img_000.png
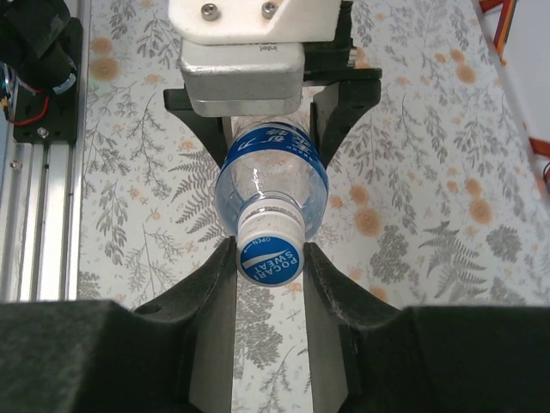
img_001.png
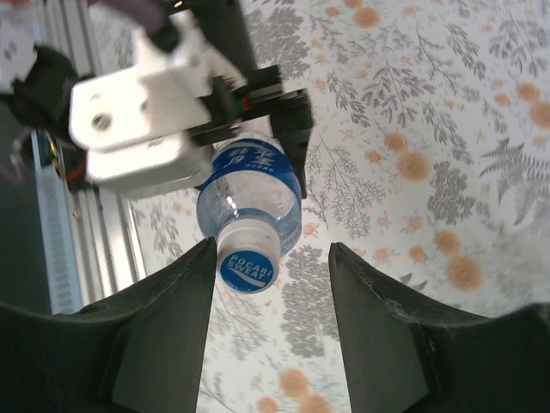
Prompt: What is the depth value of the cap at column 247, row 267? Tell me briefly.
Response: Close to 15.2cm.

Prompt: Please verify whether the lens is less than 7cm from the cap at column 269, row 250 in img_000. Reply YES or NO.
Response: NO.

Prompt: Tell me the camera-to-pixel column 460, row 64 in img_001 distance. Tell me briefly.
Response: 49.0cm from the camera.

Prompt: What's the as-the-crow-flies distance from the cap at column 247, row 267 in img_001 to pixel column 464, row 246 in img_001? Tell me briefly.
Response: They're about 35.7cm apart.

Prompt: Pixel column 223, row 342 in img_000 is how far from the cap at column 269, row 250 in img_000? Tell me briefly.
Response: Straight line: 5.8cm.

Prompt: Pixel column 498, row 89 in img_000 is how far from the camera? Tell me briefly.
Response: 61.9cm.

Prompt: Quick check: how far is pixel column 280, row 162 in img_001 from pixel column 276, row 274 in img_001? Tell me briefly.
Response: Around 7.0cm.

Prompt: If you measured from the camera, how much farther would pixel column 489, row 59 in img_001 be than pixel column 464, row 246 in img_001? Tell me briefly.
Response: Pixel column 489, row 59 in img_001 is farther by 7.7cm.

